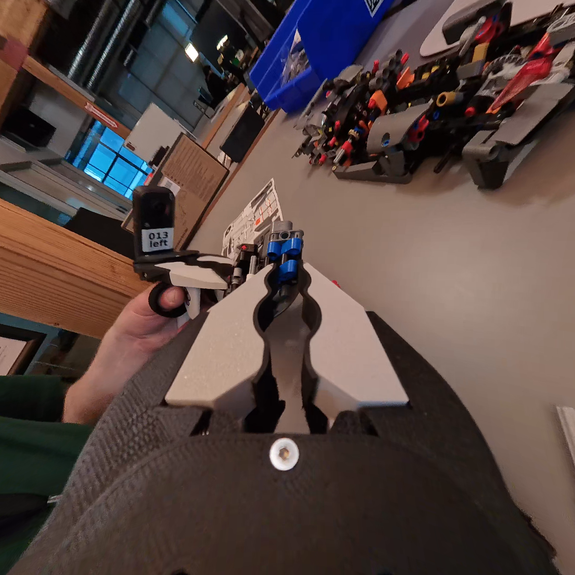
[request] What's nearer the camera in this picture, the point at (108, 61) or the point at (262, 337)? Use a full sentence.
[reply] Weighing the point at (108, 61) against the point at (262, 337) for camera distance, the nearer is the point at (262, 337).
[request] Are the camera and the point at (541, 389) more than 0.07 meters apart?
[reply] yes
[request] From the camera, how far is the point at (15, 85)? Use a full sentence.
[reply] The scene depth at the point at (15, 85) is 3.452 meters.
